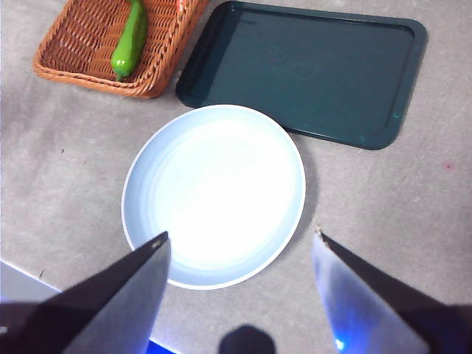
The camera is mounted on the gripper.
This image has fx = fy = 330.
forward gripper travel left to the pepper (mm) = 339
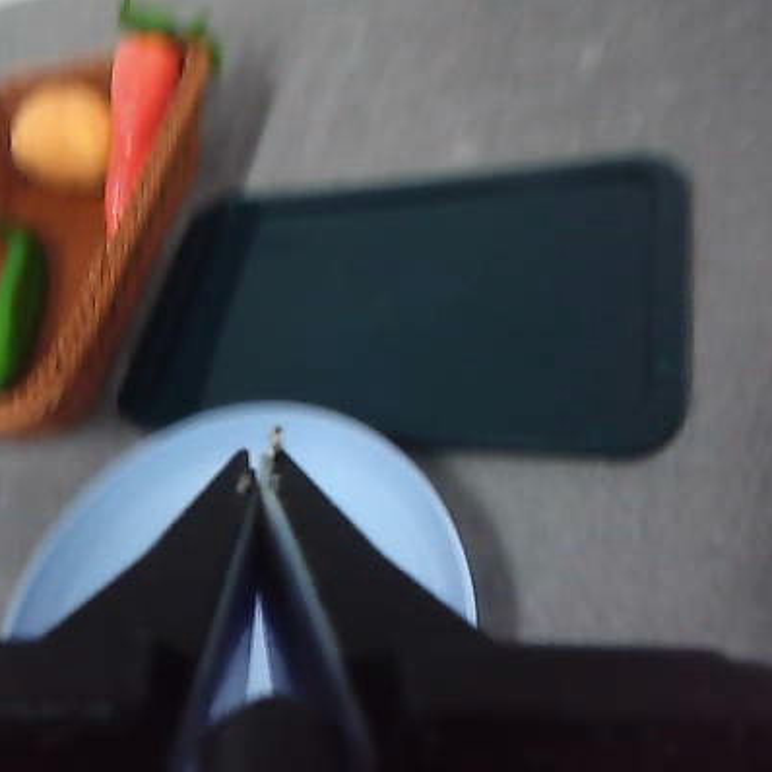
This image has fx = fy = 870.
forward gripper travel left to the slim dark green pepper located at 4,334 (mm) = 330
